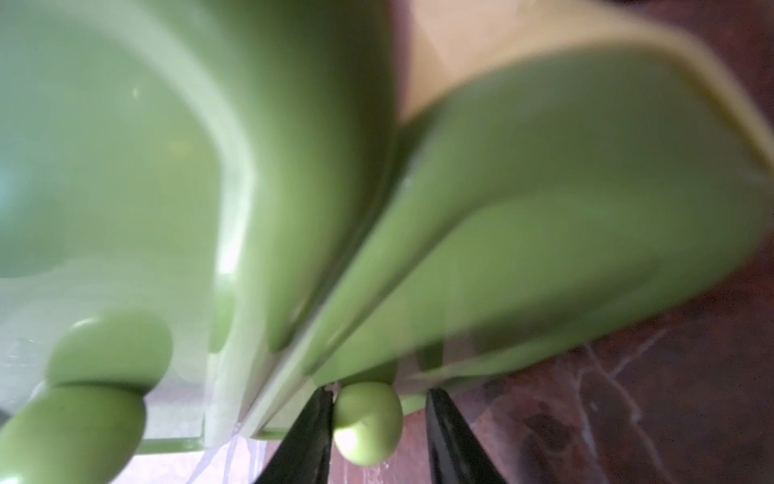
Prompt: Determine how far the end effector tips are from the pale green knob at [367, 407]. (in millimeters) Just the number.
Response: 12

